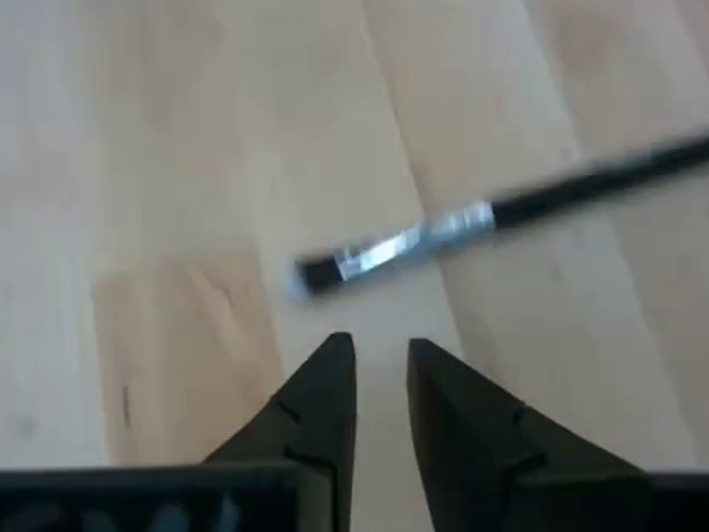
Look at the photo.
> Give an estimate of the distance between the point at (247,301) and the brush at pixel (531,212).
0.076 m or so.
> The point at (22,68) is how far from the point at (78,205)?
It comes to 0.047 m.
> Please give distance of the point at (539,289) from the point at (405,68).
Roughly 0.071 m.
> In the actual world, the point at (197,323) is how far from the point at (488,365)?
Looks like 0.071 m.
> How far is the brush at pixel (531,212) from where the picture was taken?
Close to 0.139 m.
